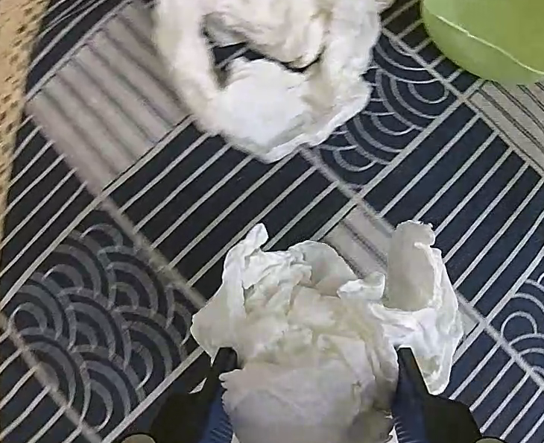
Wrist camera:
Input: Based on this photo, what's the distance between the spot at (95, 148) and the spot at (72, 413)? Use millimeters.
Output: 114
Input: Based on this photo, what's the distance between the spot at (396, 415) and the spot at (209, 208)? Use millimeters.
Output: 116
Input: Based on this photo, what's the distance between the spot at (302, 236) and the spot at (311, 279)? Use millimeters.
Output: 61
